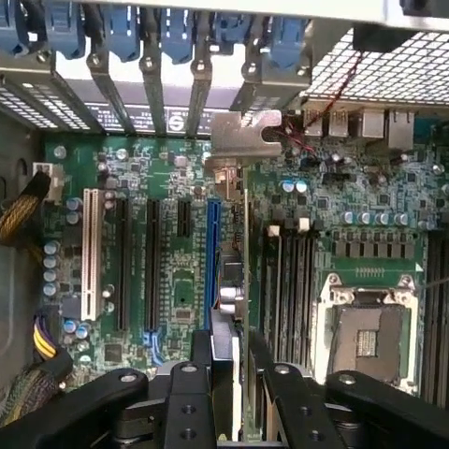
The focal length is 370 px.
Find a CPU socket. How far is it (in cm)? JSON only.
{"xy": [366, 336], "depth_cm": 26.6}
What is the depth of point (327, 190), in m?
0.261
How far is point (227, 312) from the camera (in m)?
0.151
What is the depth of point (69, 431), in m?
0.081
